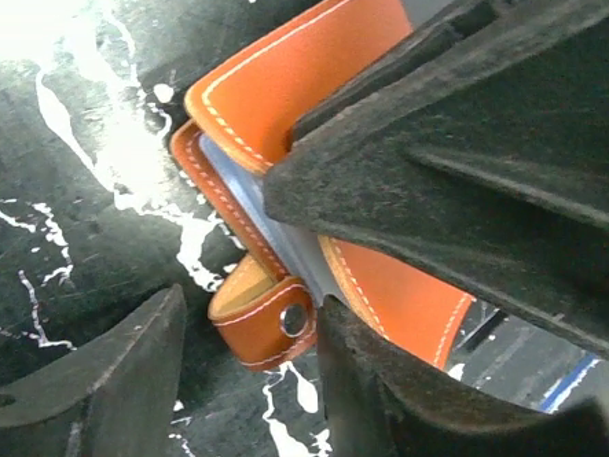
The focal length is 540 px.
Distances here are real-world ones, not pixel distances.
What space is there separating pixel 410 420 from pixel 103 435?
0.152 ft

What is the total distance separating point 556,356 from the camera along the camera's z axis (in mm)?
269

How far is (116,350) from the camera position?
0.098 metres

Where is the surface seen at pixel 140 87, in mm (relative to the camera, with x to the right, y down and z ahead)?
(-40, -35, 130)

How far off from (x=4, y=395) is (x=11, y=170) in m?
0.061

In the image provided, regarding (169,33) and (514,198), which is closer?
(514,198)

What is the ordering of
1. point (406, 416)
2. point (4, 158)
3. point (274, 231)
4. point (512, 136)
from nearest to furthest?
point (406, 416), point (512, 136), point (4, 158), point (274, 231)

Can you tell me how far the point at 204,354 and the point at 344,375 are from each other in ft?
0.189

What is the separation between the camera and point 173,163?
0.455 feet

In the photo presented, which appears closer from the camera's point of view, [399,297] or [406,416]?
[406,416]

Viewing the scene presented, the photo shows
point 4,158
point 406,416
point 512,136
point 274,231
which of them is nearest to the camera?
point 406,416

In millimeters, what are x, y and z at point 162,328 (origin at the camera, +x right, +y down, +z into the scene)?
(-34, 24, 127)

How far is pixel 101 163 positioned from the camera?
0.128 m

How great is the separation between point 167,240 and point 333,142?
6.1 centimetres

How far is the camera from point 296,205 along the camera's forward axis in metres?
0.115

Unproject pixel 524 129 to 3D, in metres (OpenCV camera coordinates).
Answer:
(0.035, -0.016, 0.090)

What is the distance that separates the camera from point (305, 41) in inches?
5.27

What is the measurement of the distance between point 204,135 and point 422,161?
5.9 cm

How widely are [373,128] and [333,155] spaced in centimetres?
1.0

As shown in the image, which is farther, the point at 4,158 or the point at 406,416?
the point at 4,158

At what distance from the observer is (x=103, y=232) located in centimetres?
13.2

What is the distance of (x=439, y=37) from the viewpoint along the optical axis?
0.363ft

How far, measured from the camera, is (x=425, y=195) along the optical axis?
0.104 meters
